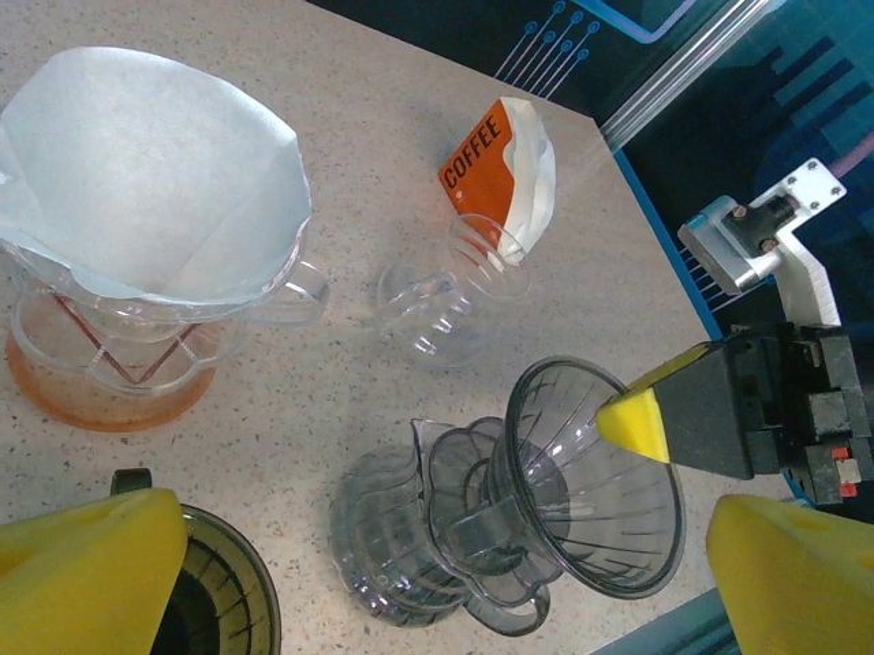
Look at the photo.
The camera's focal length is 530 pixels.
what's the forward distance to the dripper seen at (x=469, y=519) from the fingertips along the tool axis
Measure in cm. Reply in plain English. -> About 10.3cm.
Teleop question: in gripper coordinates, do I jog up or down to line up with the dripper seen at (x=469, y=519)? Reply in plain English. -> Move down.
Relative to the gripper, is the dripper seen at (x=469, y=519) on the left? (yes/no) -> No.
